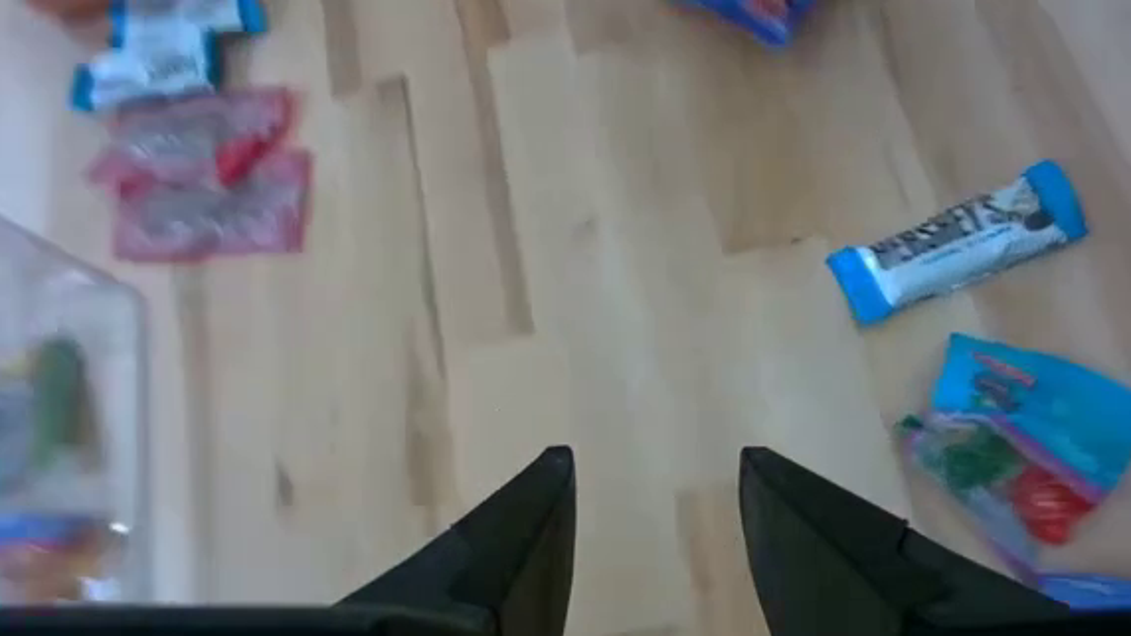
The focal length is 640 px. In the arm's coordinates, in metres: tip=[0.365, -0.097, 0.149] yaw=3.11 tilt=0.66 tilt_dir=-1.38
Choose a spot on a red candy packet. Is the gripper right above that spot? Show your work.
Red candy packet: pixel (184, 224)
Going straight down, the gripper lands at: (694, 520)
Offset right in the picture ≈ -0.253 m
Offset up in the picture ≈ 0.149 m
Picture right, in the arm's axes = (cos(yaw), sin(yaw)) = (cos(3.11), sin(3.11)) = (-1.000, 0.032)
Picture up, in the arm's axes = (-sin(yaw), cos(yaw)) = (-0.032, -1.000)
Move = offset right × picture right + offset up × picture up = -0.253 × (-1.000, 0.032) + 0.149 × (-0.032, -1.000) = (0.248, -0.157) m
New position = tip + move = (0.365, -0.097) + (0.248, -0.157) = (0.613, -0.254) m
Distance to move = √(0.248² + (-0.157)²) = 0.294 m
Lined up (within 0.02 m)? 0.294 ≥ 0.02, so no
